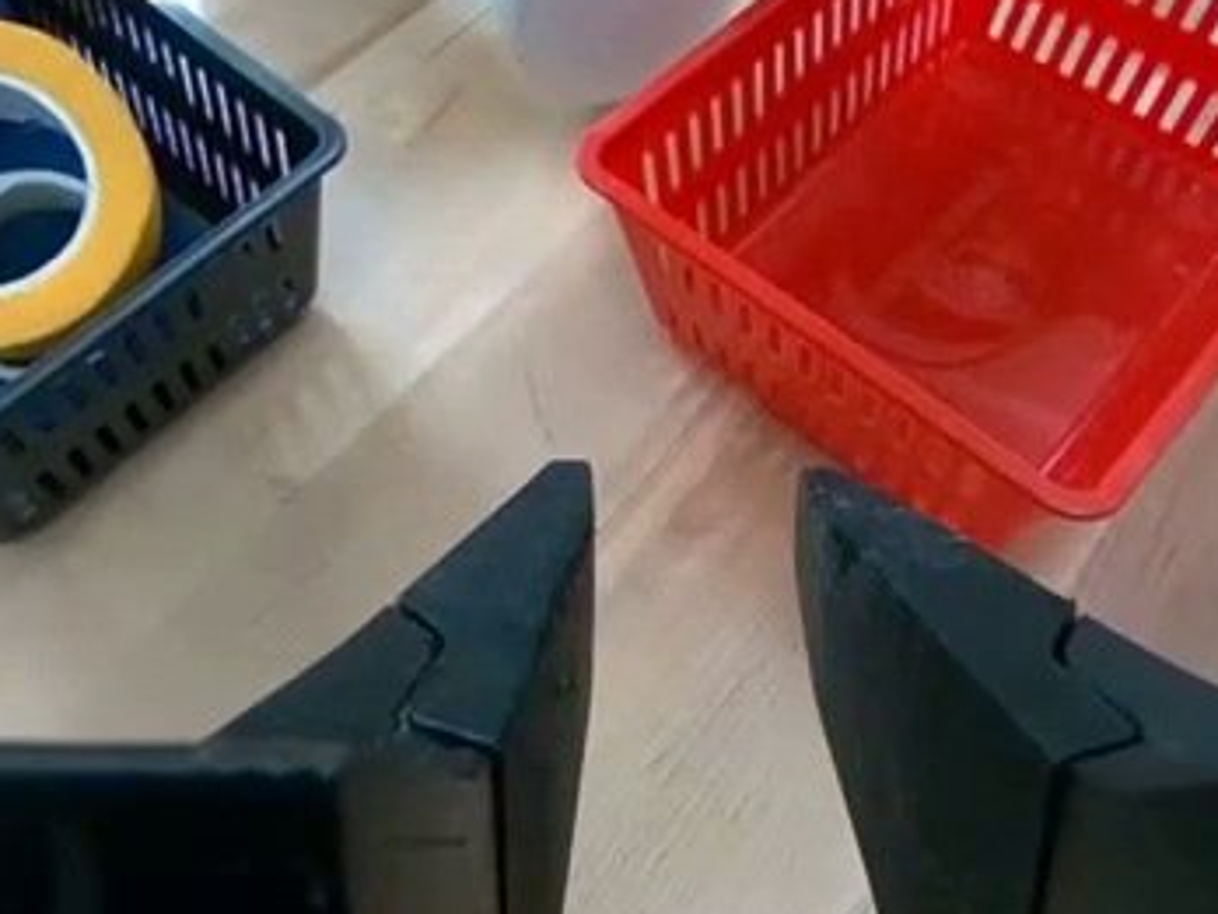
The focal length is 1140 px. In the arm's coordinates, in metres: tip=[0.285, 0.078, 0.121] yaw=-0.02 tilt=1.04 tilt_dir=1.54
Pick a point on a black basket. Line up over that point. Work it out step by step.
Black basket: pixel (134, 365)
Where the gripper would land: (637, 864)
Gap right in the image ≈ -0.099 m
Gap up in the image ≈ 0.082 m
Image right, in the arm's axes = (cos(yaw), sin(yaw)) = (cos(-0.02), sin(-0.02)) = (1.000, -0.020)
Image up, in the arm's axes = (-sin(yaw), cos(yaw)) = (0.020, 1.000)
Move = gap right × image right + gap up × image up = -0.099 × (1.000, -0.020) + 0.082 × (0.020, 1.000) = (-0.097, 0.084) m
New position = tip + move = (0.285, 0.078) + (-0.097, 0.084) = (0.188, 0.162) m
Length of the move = √((-0.097)² + 0.084²) = 0.128 m
Already lined up (within 0.02 m)? 0.128 ≥ 0.02, so no
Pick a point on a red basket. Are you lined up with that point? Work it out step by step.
Red basket: pixel (1041, 225)
Where the gripper would land: (637, 864)
Gap right in the image ≈ 0.101 m
Gap up in the image ≈ 0.143 m
Image right, in the arm's axes = (cos(yaw), sin(yaw)) = (cos(-0.02), sin(-0.02)) = (1.000, -0.020)
Image up, in the arm's axes = (-sin(yaw), cos(yaw)) = (0.020, 1.000)
Move = gap right × image right + gap up × image up = 0.101 × (1.000, -0.020) + 0.143 × (0.020, 1.000) = (0.104, 0.141) m
New position = tip + move = (0.285, 0.078) + (0.104, 0.141) = (0.389, 0.219) m
Length of the move = √(0.104² + 0.141²) = 0.175 m
Lined up (within 0.02 m)? 0.175 ≥ 0.02, so no
